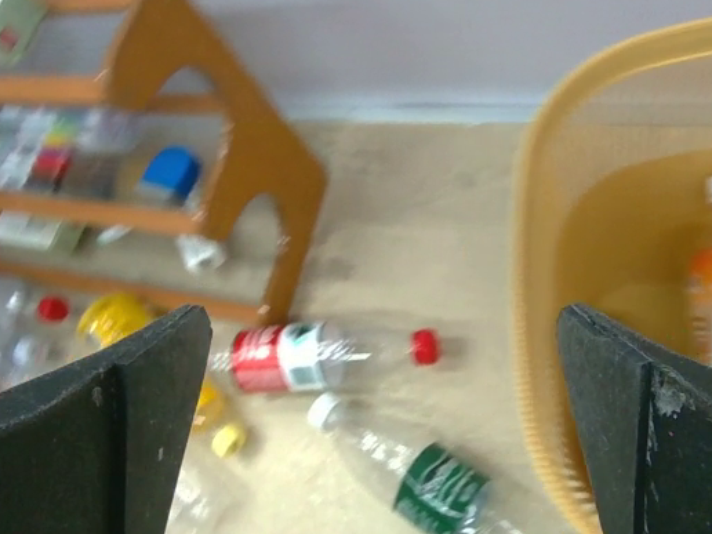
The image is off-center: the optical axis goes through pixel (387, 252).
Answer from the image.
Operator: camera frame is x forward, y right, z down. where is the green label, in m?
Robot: (0.458, 0.040, 0.186)
